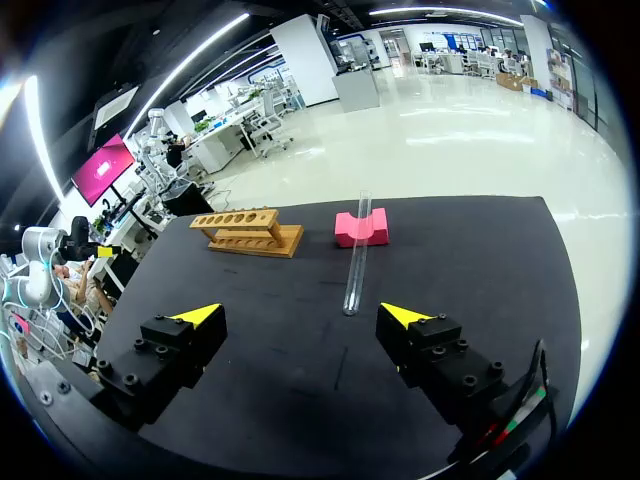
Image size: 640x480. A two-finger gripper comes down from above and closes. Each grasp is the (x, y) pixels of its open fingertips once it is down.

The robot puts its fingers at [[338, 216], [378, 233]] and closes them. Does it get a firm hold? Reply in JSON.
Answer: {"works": false, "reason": "finger_hits_object"}

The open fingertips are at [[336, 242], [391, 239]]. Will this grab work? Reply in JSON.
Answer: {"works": true}

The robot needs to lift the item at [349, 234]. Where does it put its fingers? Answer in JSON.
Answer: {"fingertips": [[356, 213], [394, 236]]}

